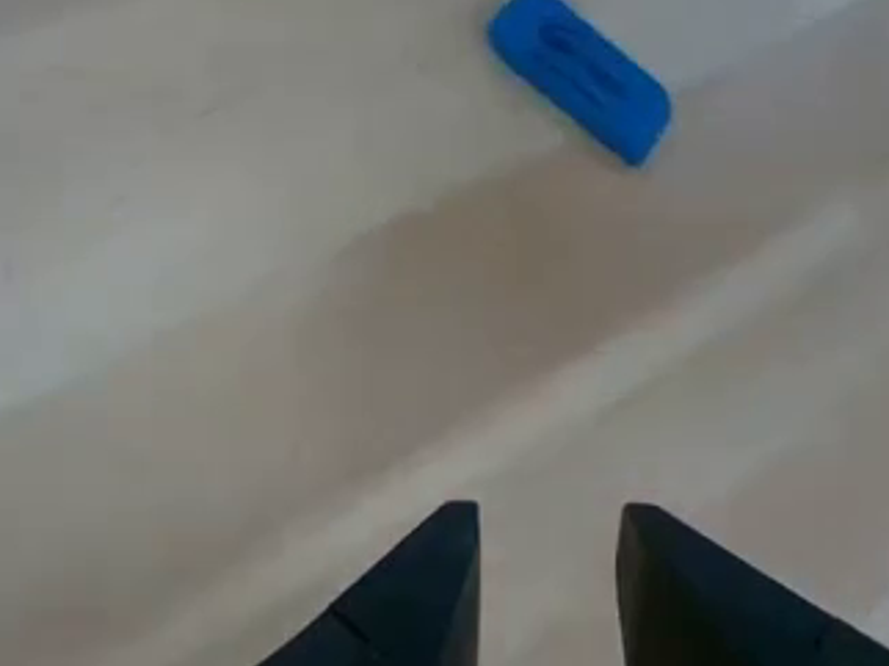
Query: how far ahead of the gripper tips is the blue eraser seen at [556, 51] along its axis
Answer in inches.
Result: About 5 inches
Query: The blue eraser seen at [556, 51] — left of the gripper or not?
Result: No
